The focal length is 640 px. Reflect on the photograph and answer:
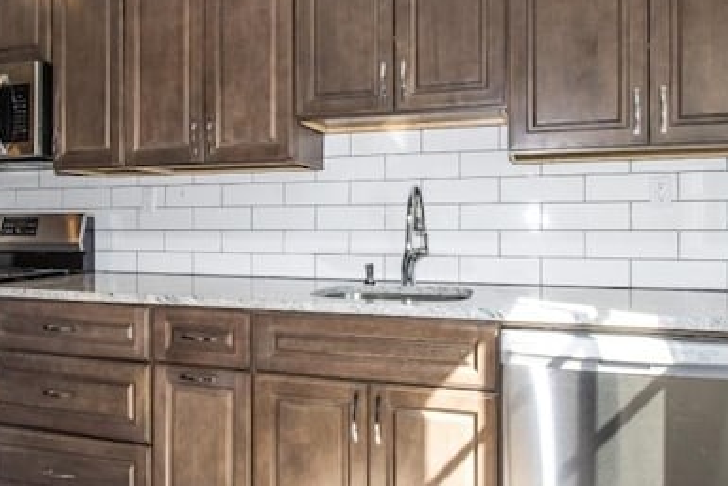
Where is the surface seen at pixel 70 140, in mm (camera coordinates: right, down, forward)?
(-1216, -425, 2631)

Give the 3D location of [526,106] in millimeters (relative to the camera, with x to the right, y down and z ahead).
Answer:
(525, -443, 2075)

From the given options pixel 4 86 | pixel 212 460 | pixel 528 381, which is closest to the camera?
pixel 528 381

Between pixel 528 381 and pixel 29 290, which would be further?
pixel 29 290

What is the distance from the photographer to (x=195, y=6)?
244 cm

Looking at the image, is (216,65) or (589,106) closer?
(589,106)

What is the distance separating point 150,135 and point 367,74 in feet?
3.04

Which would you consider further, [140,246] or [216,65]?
[140,246]

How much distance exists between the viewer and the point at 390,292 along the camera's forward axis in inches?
94.2

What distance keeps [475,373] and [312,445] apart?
57cm

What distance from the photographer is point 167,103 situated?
8.19ft

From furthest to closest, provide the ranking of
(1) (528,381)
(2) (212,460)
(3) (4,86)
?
(3) (4,86)
(2) (212,460)
(1) (528,381)

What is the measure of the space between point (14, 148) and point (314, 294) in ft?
4.80

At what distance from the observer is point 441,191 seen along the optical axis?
2.53 m

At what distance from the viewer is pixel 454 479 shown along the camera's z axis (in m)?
1.88

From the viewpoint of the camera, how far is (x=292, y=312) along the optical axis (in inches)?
80.3

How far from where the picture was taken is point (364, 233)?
104 inches

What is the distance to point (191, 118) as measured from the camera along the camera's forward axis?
8.08 feet

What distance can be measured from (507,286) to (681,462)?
899mm

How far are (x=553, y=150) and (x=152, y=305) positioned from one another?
1443 millimetres

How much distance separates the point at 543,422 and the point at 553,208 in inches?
35.6

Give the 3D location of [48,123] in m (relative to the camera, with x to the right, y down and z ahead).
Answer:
(-1.33, -0.50, 2.67)

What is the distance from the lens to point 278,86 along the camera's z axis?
92.5 inches
